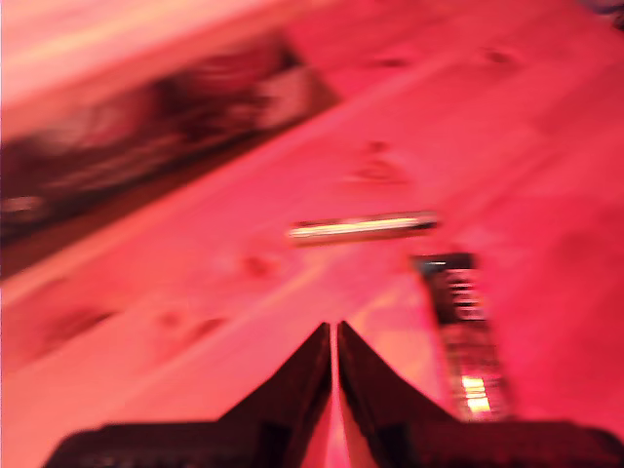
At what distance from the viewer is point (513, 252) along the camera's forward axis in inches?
13.68

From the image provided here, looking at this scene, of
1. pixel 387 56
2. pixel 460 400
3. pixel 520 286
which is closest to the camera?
pixel 460 400

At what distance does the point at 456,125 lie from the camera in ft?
1.344

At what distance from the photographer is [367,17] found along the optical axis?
1.559ft

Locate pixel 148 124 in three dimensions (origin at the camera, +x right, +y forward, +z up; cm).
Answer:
(-12.1, 30.8, 8.3)

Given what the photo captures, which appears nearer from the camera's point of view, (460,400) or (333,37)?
(460,400)

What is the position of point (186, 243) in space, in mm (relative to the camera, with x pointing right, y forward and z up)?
(-101, 328, 0)

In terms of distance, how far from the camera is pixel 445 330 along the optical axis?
0.306 metres

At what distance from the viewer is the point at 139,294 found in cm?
30.6

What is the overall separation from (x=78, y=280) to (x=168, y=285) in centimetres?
6.1

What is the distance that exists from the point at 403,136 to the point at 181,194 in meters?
0.198

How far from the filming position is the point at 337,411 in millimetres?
279

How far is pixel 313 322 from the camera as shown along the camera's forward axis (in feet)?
1.005

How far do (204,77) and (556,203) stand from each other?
0.299 meters

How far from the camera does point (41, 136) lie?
272mm

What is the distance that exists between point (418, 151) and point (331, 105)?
0.301 feet

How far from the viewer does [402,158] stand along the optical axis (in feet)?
1.261

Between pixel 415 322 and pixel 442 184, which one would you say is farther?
pixel 442 184

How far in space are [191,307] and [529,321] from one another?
240 millimetres

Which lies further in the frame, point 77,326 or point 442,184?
point 442,184

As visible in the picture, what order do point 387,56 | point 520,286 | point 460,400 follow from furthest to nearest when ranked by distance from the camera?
point 387,56, point 520,286, point 460,400

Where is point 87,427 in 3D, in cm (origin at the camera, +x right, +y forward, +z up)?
(-14.1, 26.5, -11.1)

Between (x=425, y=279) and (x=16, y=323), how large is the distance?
0.920 ft
